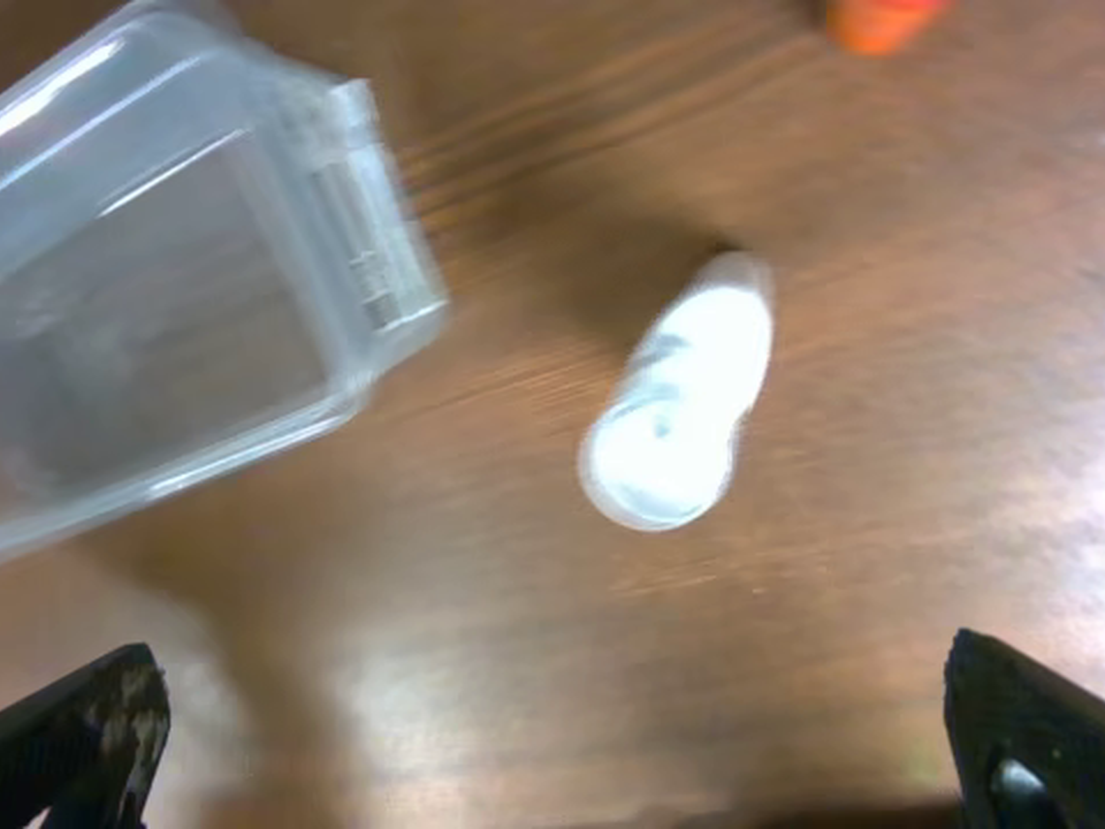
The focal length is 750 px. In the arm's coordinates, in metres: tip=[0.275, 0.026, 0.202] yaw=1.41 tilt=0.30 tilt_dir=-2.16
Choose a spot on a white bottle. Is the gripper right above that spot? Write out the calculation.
White bottle: at (657, 459)
Spot straight below the gripper: (619, 474)
Gap right in the image ≈ 0.009 m
Gap up in the image ≈ 0.003 m
Image right, in the arm's axes = (cos(yaw), sin(yaw)) = (cos(1.41), sin(1.41)) = (0.160, 0.987)
Image up, in the arm's axes = (-sin(yaw), cos(yaw)) = (-0.987, 0.160)
Move = gap right * image right + gap up * image up = 0.009 * (0.160, 0.987) + 0.003 * (-0.987, 0.160) = (-0.002, 0.009) m
Goal = tip + move = (0.275, 0.026) + (-0.002, 0.009) = (0.273, 0.035) m
Length of the move = sqrt((-0.002)^2 + 0.009^2) = 0.009 m
Lined up (within 0.02 m)? 0.009 < 0.02, so yes
